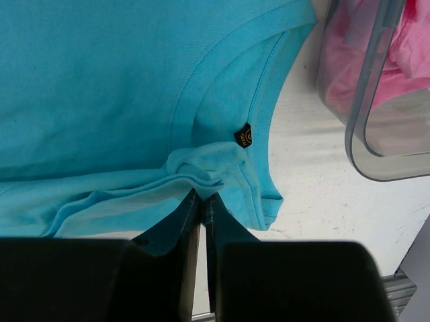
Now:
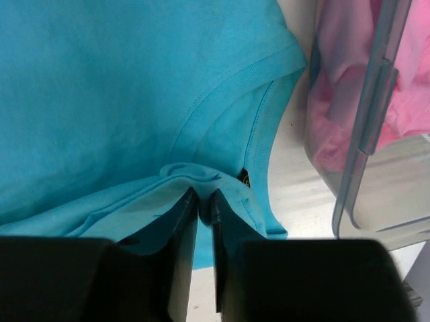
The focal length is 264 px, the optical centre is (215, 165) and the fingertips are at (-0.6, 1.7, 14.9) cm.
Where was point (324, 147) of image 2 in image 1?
[337, 86]
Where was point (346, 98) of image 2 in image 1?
[364, 20]
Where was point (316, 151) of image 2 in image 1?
[328, 88]
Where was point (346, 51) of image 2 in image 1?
out of view
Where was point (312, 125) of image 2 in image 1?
[327, 60]
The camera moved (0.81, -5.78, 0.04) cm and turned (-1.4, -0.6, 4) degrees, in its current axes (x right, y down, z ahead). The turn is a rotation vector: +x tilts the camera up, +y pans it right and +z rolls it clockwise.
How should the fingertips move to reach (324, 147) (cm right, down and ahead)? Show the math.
Match in image 1: (337, 86)
Lens distortion: small
With the camera's turn undone = (337, 86) rotated by (1.4, 0.6, -4) degrees = (335, 70)
Shift in y = 70 - 147 = -77 px
Pixels from centre = 70 - 165 = -95 px
Depth = (focal length * move down - pixels from centre * move ahead) / shift = (264 * (-5.78) - (-95) * 0.04) / (-77) = (-1525.92 - (-3.8)) / (-77) = -1522.12 / (-77) = 19.8 cm
Right of the camera = (x - centre x) * depth / focal length = (324 - 215) * 19.8 / 264 = 8.2 cm
Down from the camera = (y - centre y) * depth / focal length = (147 - 165) * 19.8 / 264 = -1.4 cm
Offset = (right, down, depth) - fingertips = (8.2, -1.4, 19.8) - (-0.6, 1.7, 14.9) = (8.8, -3.1, 4.9) cm
Is that point where the fingertips would close? no
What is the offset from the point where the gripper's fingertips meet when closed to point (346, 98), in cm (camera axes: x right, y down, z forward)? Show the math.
Match in image 1: (364, 20)
Lens distortion: small
With the camera's turn undone = (364, 20) rotated by (1.4, 0.6, -4) degrees = (359, 0)
Shift in y = 0 - 98 = -98 px
Pixels from centre = 0 - 165 = -165 px
Depth = (focal length * move down - pixels from centre * move ahead) / shift = (264 * (-5.78) - (-165) * 0.04) / (-98) = (-1525.92 - (-6.6)) / (-98) = -1519.32 / (-98) = 15.5 cm
Right of the camera = (x - centre x) * depth / focal length = (346 - 215) * 15.5 / 264 = 7.7 cm
Down from the camera = (y - centre y) * depth / focal length = (98 - 165) * 15.5 / 264 = -3.9 cm
Offset = (right, down, depth) - fingertips = (7.7, -3.9, 15.5) - (-0.6, 1.7, 14.9) = (8.3, -5.6, 0.6) cm
Is that point where the fingertips would close? no
